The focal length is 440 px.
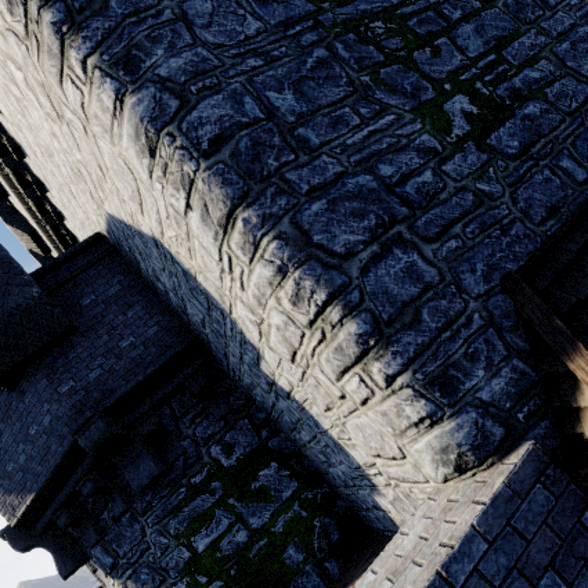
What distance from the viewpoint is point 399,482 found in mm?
4289

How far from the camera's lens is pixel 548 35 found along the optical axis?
4.88 m

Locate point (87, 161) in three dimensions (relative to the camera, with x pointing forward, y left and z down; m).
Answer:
(5.50, 2.33, -1.47)

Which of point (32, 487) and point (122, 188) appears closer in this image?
point (122, 188)

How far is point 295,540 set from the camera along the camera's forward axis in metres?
6.85

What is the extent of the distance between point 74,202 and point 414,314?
6.92 metres

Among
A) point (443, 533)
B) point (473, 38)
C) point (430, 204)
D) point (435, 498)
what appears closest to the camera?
point (443, 533)

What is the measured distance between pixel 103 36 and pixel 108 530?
24.4 ft

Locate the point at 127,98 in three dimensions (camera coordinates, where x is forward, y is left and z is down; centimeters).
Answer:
(395, 133, -155)

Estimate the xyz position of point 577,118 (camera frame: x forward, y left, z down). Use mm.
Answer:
(4449, -2838, -1719)

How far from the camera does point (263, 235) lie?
360 centimetres

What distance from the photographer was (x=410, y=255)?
3518 millimetres

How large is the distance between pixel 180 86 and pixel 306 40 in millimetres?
1248

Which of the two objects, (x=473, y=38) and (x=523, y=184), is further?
(x=473, y=38)

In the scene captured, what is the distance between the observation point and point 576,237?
12.2 ft

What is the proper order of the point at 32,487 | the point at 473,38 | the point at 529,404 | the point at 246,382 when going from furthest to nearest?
the point at 32,487
the point at 246,382
the point at 473,38
the point at 529,404

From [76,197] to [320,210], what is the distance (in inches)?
217

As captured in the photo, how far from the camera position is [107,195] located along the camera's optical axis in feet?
19.3

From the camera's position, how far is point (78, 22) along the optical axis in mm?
4116

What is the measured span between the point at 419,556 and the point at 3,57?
20.9 feet

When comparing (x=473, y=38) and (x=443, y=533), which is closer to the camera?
(x=443, y=533)

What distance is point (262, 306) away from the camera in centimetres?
406

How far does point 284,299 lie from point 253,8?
8.71ft
